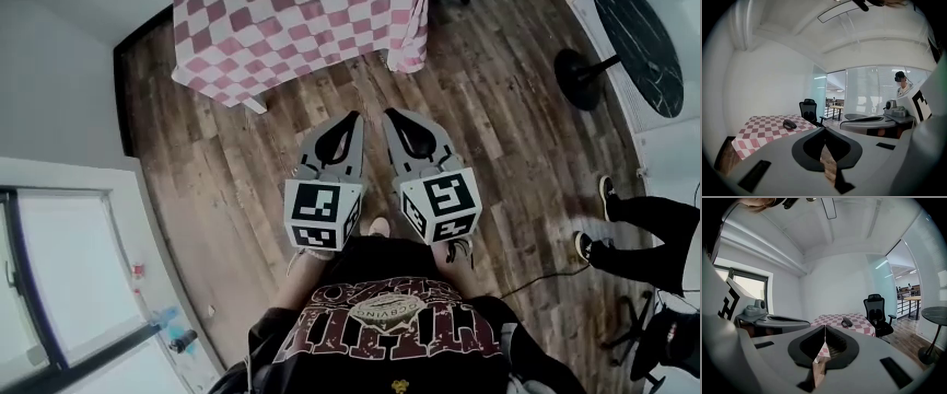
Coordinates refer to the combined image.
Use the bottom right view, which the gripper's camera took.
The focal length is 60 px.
Find the distance between the surface at column 805, row 270 and the camera. No need to be exact. Answer: 1.7 m
Between the surface at column 851, row 278 and the surface at column 861, row 282, what's the distance? No need to be exact. Answer: 0.3 m
Tell me how far into the scene the surface at column 848, row 313 sits, measured from the camera. No need to be exact. Answer: 1.6 m
